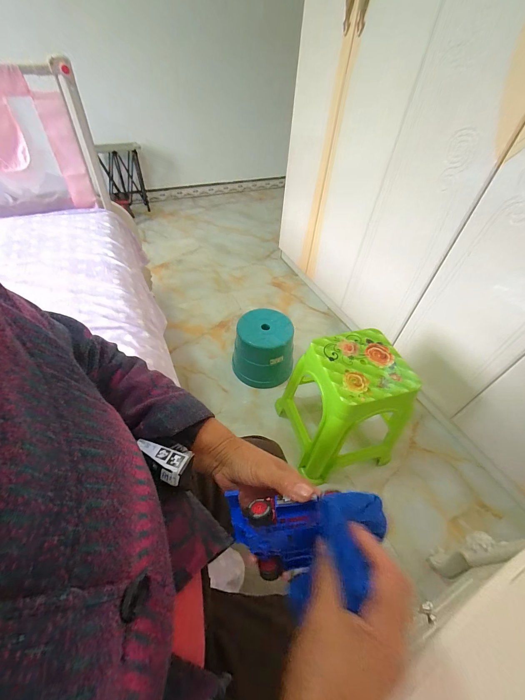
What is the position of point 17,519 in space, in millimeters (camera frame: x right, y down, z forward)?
(-119, 82, 136)

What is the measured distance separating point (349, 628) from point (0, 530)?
22.2 centimetres

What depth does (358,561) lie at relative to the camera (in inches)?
8.86

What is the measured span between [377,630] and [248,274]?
180.3 cm

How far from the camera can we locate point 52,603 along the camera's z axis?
0.133m

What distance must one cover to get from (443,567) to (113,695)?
996 millimetres

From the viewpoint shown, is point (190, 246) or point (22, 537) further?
point (190, 246)

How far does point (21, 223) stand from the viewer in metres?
1.018

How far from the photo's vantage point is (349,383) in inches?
31.46

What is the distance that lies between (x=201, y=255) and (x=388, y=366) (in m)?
1.513

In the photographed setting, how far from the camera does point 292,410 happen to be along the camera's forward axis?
1.157 m

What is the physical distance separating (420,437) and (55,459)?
4.231 feet

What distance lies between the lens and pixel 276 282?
1.773 m

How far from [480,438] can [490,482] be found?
15.6 centimetres

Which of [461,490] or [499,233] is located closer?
[499,233]

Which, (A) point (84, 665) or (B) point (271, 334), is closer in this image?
(A) point (84, 665)

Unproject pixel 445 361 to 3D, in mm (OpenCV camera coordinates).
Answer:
(764, 48, 1169)

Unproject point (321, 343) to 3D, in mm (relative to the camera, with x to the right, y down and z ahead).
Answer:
(188, -22, 900)

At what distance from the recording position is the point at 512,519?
0.972m

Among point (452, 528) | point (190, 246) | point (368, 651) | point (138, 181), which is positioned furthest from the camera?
point (138, 181)

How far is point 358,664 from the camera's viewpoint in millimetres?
179

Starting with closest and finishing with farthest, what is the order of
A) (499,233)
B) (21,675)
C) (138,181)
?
(21,675) → (499,233) → (138,181)

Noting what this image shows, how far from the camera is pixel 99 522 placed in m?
0.178
